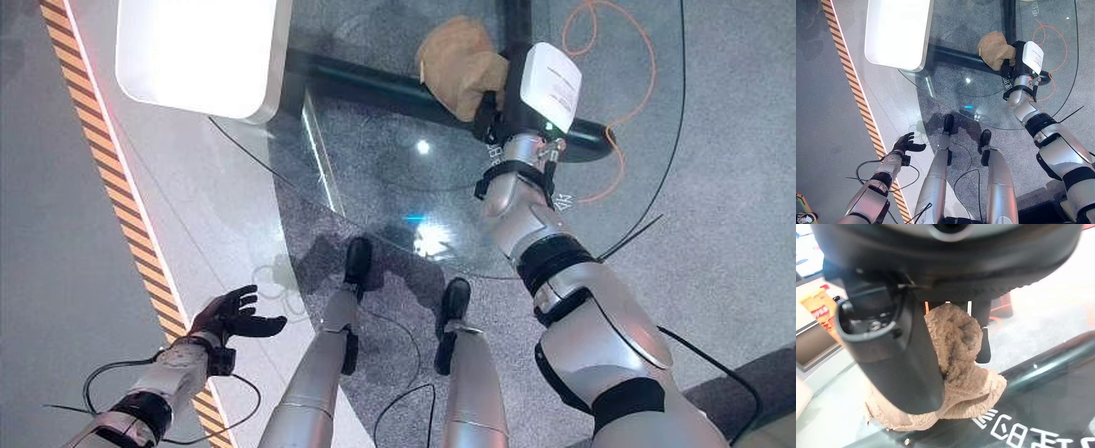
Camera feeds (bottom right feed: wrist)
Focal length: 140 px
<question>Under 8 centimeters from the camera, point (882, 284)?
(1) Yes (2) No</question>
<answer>1</answer>
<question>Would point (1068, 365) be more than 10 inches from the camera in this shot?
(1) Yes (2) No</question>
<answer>2</answer>
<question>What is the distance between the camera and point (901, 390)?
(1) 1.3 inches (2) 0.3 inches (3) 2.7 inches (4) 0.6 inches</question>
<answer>3</answer>
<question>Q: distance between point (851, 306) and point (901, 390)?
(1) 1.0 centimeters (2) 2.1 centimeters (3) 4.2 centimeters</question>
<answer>3</answer>
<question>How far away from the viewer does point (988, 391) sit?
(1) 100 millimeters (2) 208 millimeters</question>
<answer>1</answer>
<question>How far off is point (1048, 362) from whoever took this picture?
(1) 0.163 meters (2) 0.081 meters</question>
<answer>1</answer>
